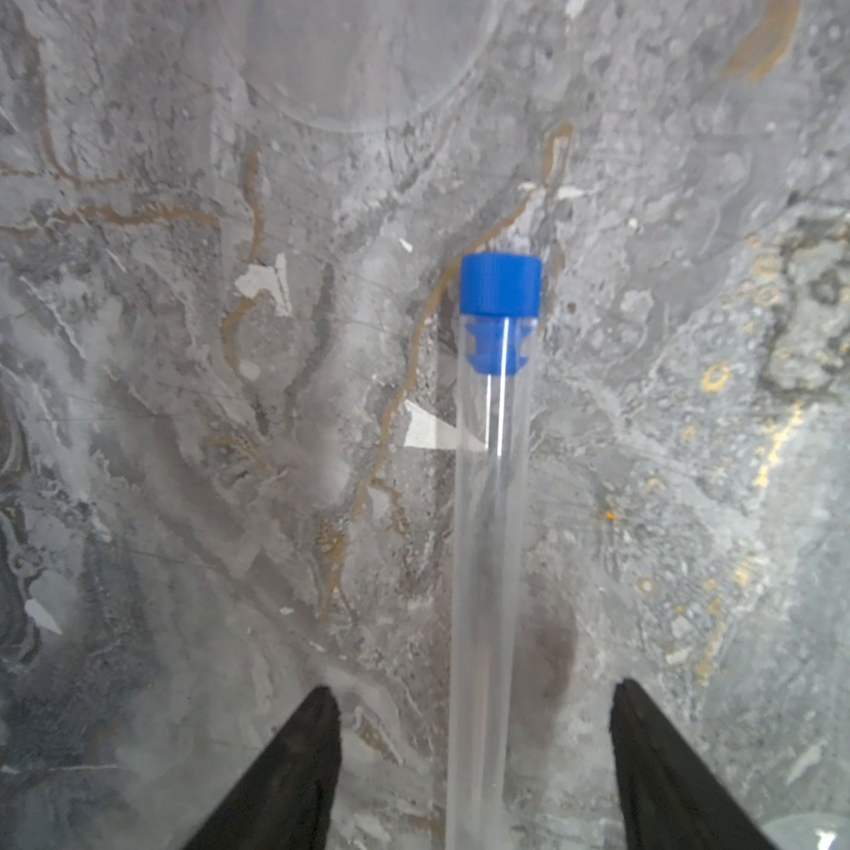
Relative move from jaws to the flat-lying tube? Report lengths in inches. No need to be exact. Spell it out.
right zero inches / up one inch / forward one inch
